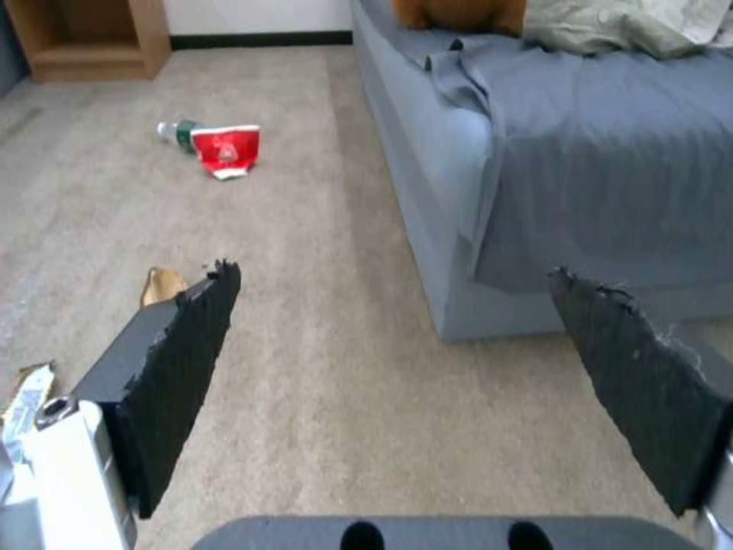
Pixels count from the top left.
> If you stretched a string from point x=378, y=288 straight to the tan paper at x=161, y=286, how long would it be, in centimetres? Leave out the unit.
38.7
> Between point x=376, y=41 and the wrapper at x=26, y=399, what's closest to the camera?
wrapper at x=26, y=399
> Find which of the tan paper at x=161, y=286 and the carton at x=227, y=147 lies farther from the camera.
carton
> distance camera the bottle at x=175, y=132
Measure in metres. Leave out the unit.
1.061
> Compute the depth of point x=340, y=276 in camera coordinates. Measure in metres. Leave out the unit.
0.753
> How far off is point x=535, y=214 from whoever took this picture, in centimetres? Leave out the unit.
45.1
